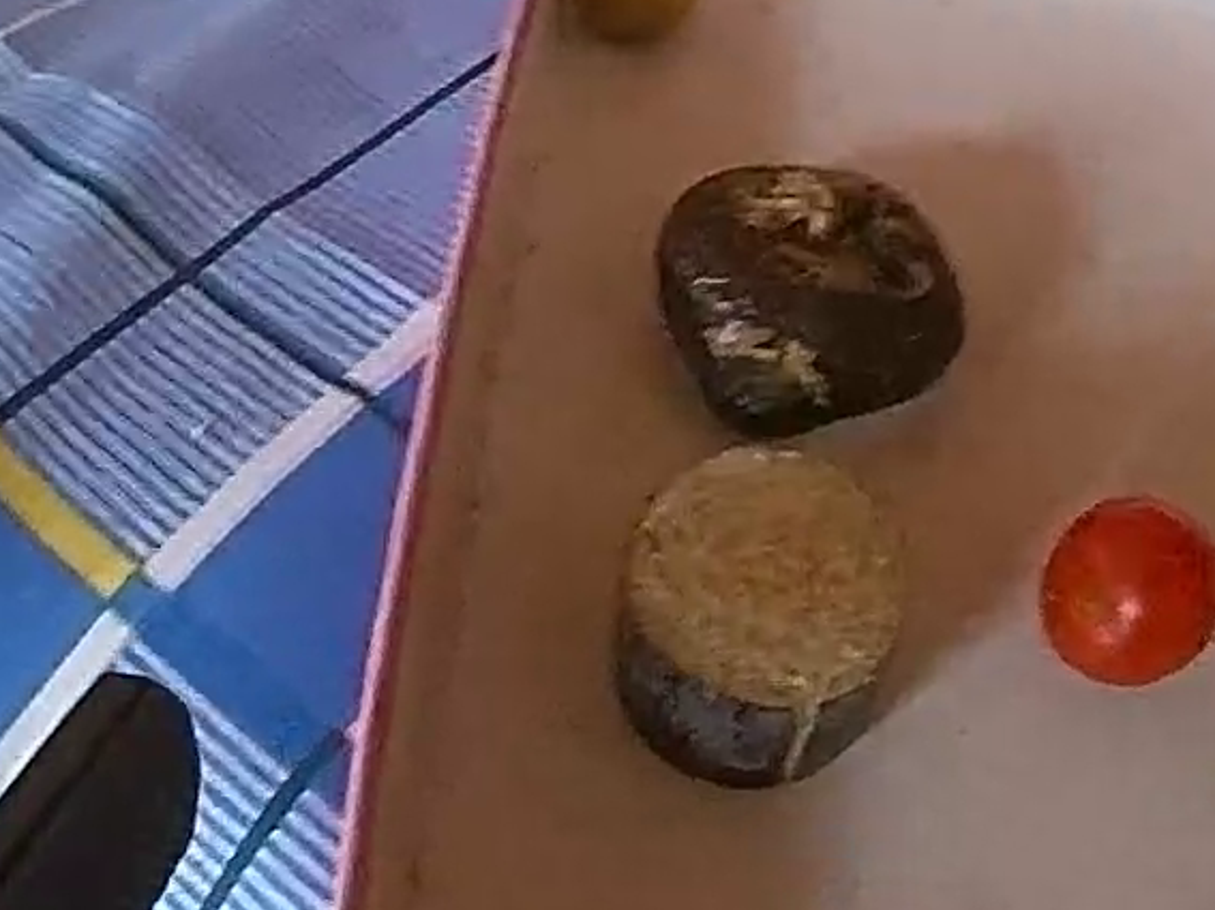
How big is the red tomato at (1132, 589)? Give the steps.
True size ≈ 2.5 cm
Endpoints: (1089, 677), (1173, 509)
Size in the image = √((1173 − 1089)² + (677 − 509)²) = 188 px
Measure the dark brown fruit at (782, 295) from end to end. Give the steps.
True size ≈ 4.4 cm
Endpoints: (670, 328), (944, 249)
Size in the image = √((944 − 670)² + (328 − 249)²) = 285 px
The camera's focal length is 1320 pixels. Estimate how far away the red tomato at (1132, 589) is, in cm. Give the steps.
Depth = focal length × true size ÷ size in the image = 1320 × 2.5 ÷ 188 = 17.6 cm
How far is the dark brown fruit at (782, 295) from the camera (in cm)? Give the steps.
Depth = focal length × true size ÷ size in the image = 1320 × 4.4 ÷ 285 = 20.4 cm
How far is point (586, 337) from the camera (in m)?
0.211
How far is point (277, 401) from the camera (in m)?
0.195
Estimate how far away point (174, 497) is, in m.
0.181
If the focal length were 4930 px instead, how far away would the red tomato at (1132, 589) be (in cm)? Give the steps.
Depth = focal length × true size ÷ size in the image = 4930 × 2.5 ÷ 188 = 65.6 cm
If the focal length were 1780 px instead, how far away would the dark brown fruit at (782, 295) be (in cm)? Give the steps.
Depth = focal length × true size ÷ size in the image = 1780 × 4.4 ÷ 285 = 27.5 cm
